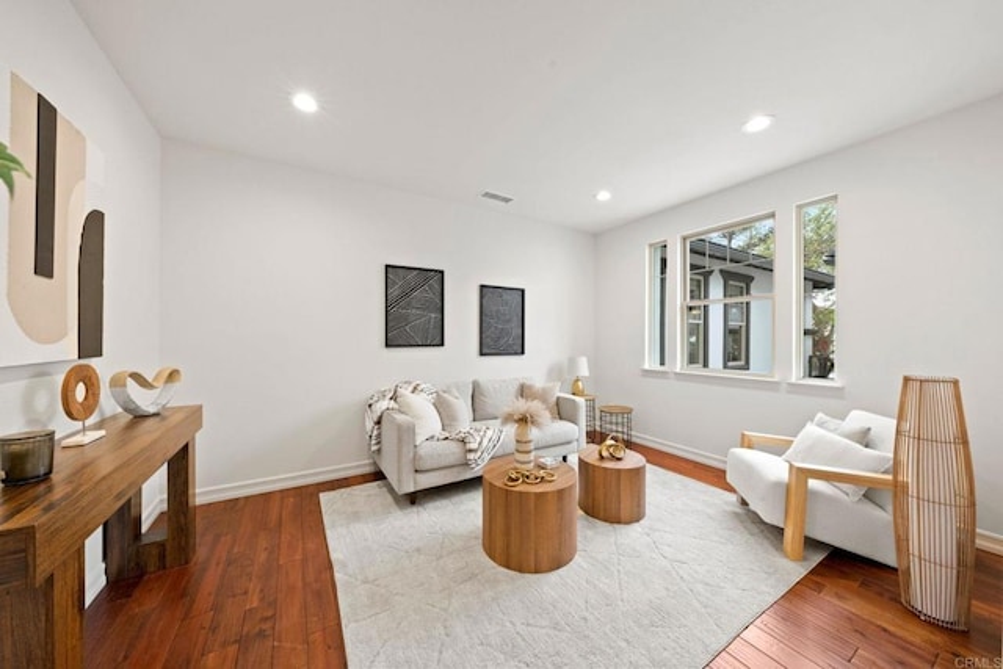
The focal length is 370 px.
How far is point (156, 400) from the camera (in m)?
1.895
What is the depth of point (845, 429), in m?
2.318
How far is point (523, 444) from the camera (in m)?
2.279
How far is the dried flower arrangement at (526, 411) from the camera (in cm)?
231.2
